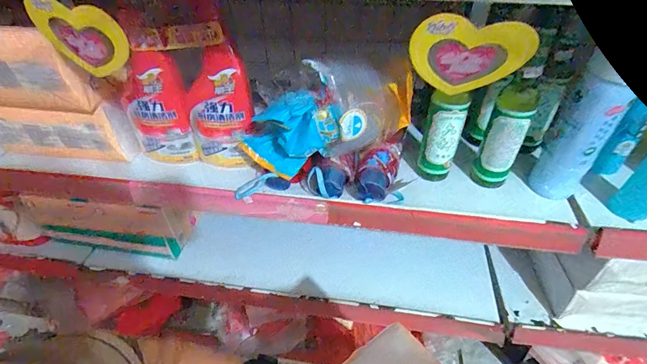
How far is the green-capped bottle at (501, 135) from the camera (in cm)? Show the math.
Edge pixels: (526, 85), (483, 187)
Real size ≈ 14.6 cm
Size in pixels = √((526 − 483)² + (187 − 85)²) = 111 px
Focal length ≈ 350 px
Depth = focal length × real size / size in pixels = 350 × 14.6 / 111 = 46.0 cm
